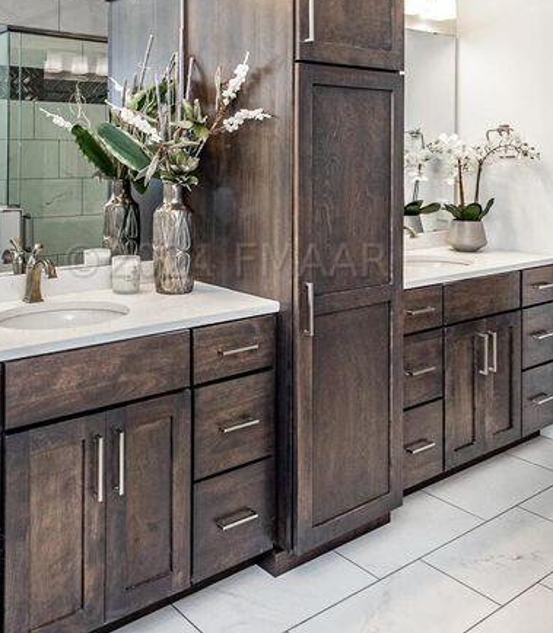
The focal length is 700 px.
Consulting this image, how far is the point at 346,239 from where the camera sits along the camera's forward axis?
218 centimetres

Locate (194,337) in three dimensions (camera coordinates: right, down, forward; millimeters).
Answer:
(-223, 56, 1912)

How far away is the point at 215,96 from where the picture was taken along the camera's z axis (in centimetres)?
222

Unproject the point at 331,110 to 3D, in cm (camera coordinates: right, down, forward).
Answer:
(17, -62, 208)

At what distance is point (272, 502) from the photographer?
7.22ft

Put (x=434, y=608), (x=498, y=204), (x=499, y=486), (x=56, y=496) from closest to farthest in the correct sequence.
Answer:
1. (x=56, y=496)
2. (x=434, y=608)
3. (x=499, y=486)
4. (x=498, y=204)

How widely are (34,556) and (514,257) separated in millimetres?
2467

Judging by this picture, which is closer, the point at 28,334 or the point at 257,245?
the point at 28,334

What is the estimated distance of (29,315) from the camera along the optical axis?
6.78 feet

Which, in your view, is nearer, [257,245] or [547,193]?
[257,245]

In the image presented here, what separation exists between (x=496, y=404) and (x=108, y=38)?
2125 millimetres

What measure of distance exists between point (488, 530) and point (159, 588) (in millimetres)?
1238

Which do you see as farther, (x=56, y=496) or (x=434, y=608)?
(x=434, y=608)

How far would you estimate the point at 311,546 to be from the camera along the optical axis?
2241 mm

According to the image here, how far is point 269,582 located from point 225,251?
1.03 metres

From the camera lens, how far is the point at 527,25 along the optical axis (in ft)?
10.9

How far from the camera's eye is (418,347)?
2.67 m

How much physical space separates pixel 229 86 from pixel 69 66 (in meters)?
0.55

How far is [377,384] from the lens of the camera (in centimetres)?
236

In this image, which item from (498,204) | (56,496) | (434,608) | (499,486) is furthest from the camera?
(498,204)

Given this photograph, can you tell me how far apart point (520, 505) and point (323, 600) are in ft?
3.35

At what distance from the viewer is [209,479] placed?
2015mm

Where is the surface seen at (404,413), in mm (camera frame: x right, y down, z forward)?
(465, 350, 2647)
